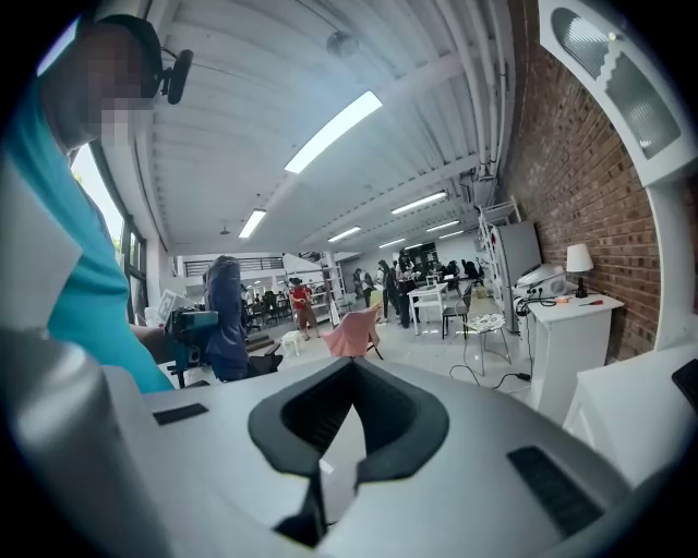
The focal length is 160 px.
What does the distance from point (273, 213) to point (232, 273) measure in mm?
3468

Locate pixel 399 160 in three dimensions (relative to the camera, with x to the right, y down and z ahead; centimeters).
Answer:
(74.9, -192.1, 228.5)

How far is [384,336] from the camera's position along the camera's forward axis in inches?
125.58

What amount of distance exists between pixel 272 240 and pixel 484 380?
5.416 meters

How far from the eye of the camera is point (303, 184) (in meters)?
2.501

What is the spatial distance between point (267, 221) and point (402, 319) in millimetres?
3720

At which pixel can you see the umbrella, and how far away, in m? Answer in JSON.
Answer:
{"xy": [226, 316], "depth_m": 0.246}

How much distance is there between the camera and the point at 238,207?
253.7cm

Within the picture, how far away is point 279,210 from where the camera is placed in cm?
311.1

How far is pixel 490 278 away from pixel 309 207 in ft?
15.621

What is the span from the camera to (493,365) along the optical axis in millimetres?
1327

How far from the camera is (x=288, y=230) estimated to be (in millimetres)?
4179

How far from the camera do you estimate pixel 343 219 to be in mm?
4178

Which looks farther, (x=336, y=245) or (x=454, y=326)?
(x=336, y=245)

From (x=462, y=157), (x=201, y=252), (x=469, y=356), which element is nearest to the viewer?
(x=469, y=356)

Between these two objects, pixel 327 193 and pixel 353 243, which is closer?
pixel 327 193

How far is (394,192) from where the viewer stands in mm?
3202

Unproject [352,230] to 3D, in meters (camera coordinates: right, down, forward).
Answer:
(-0.008, -1.335, 4.373)
